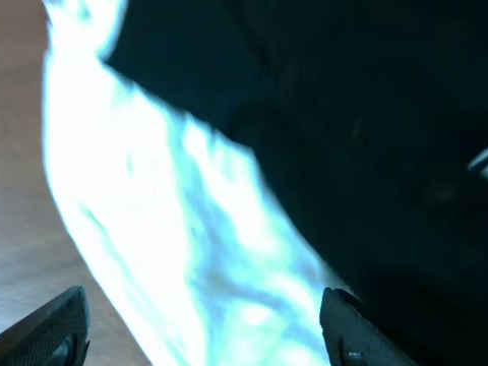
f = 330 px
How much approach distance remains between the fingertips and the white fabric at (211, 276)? approximately 4.7 cm
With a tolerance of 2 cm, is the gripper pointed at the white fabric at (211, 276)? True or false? false
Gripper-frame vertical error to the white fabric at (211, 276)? down 3.0 cm
